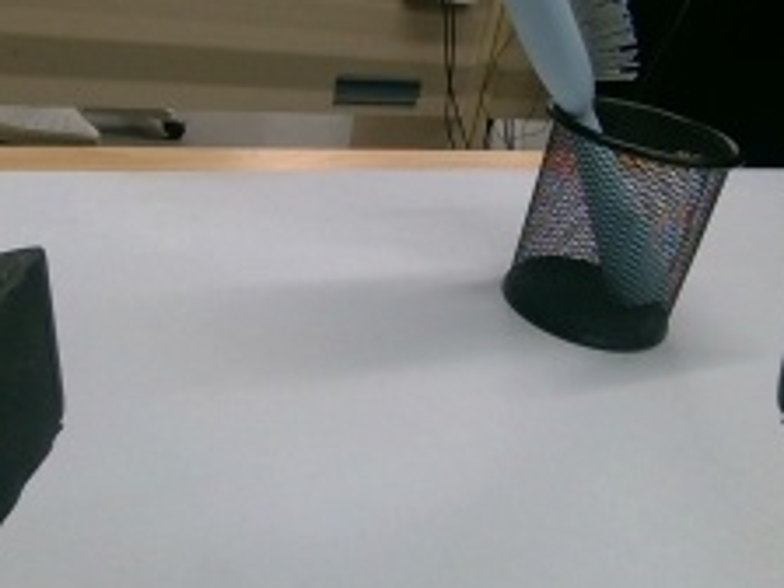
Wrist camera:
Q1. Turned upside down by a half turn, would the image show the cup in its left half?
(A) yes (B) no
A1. A

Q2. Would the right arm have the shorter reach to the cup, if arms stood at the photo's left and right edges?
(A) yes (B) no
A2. A

